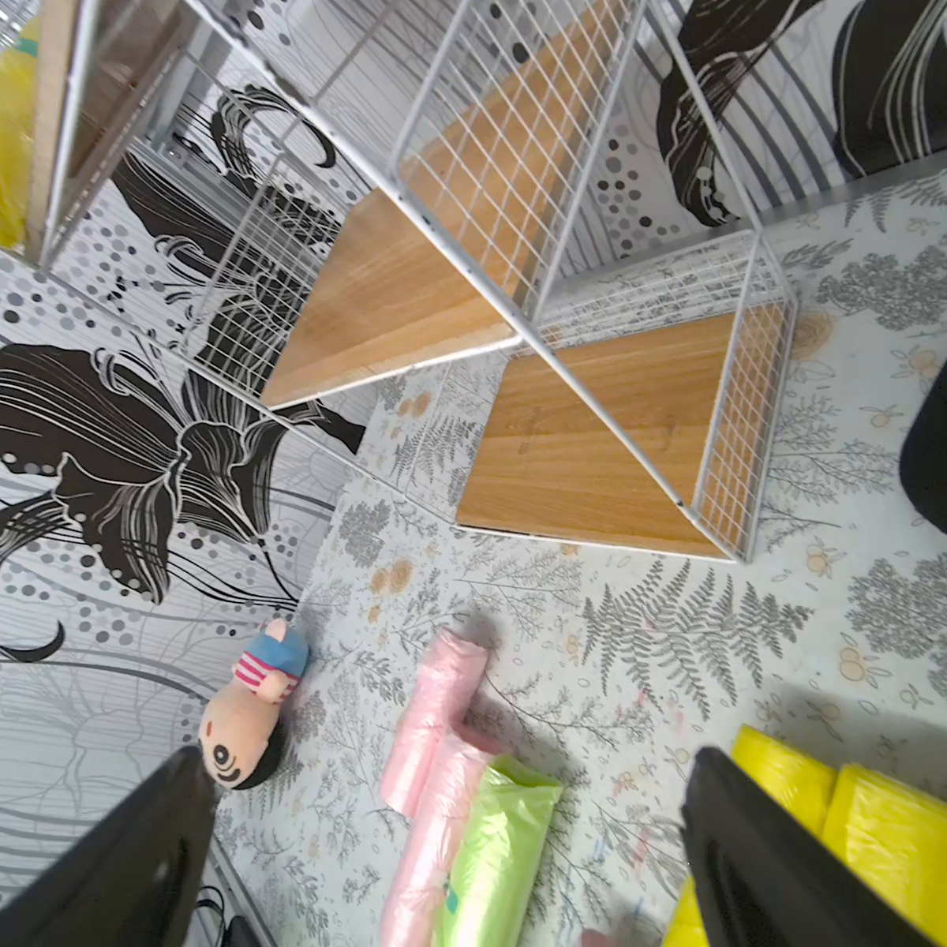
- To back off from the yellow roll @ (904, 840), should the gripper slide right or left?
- left
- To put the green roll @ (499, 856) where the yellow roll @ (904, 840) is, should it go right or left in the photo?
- right
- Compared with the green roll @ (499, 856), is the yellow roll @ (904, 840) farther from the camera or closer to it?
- closer
